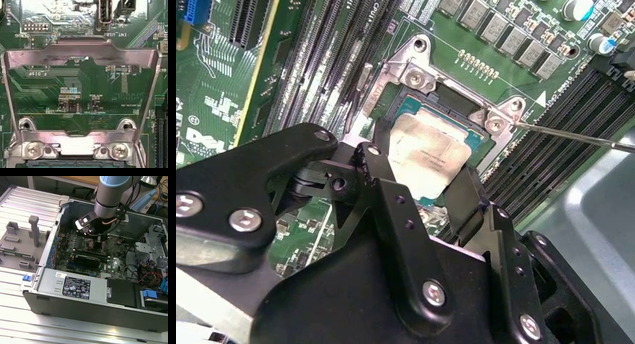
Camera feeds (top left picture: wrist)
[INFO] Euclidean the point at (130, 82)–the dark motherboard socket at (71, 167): 56 millimeters.
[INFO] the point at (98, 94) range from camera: 163 millimeters.
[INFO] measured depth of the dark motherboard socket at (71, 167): 156 millimeters.
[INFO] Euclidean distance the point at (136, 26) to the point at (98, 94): 43 millimeters.
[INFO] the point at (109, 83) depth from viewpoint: 164 millimeters.
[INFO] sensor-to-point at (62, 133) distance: 158 millimeters.
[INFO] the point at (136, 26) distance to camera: 167 millimeters.
